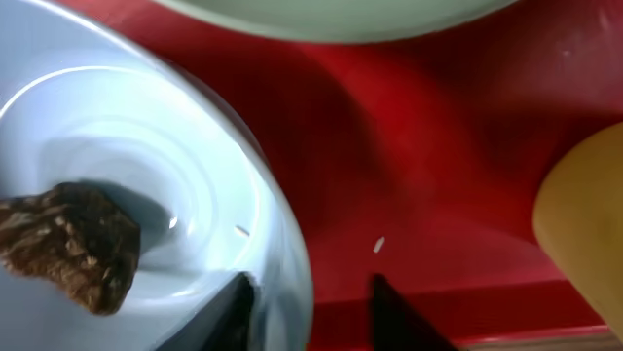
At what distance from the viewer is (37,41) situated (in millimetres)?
89

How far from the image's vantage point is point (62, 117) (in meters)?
0.10

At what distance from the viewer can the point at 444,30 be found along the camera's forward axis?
9.2 centimetres

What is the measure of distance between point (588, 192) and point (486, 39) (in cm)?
5.3

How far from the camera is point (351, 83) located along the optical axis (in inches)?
3.82

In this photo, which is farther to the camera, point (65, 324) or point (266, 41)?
point (65, 324)

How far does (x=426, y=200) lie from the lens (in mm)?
114

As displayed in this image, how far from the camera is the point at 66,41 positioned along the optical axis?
0.09 meters

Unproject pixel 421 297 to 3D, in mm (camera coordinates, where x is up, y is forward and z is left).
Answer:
(-51, 131, -46)

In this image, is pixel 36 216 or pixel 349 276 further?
pixel 349 276

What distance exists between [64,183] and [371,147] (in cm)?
10.5

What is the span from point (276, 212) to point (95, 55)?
71 millimetres

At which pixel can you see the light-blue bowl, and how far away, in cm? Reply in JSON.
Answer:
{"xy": [117, 146], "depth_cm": 10.2}

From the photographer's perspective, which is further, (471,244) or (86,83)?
(471,244)

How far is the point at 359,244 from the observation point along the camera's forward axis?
120 millimetres

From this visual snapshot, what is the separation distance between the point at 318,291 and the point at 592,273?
0.289ft

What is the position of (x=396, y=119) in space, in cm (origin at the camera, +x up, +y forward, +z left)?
(1.8, 10.2, -2.7)

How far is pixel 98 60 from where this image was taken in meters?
0.09

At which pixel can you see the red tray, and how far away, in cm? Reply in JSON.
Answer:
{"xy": [419, 146], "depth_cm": 10.6}
